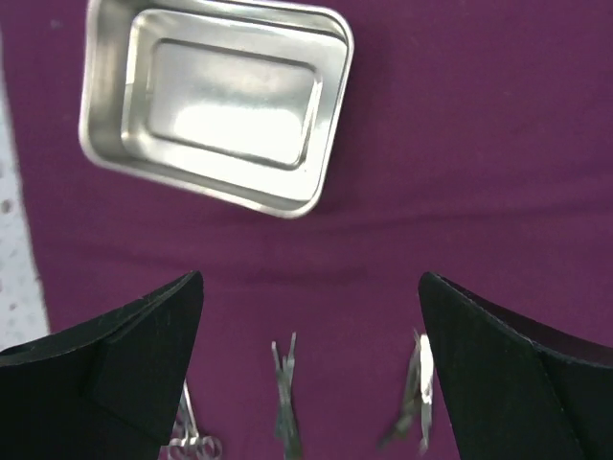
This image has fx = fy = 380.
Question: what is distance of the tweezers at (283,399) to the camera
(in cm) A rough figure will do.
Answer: 39 centimeters

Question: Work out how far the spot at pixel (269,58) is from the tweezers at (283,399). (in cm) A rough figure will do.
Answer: 33 centimeters

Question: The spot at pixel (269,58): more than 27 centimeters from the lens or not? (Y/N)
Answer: Y

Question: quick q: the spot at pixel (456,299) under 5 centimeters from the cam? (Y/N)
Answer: N

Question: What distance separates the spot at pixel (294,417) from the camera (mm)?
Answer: 394 millimeters

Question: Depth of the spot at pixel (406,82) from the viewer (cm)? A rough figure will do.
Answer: 31 centimeters

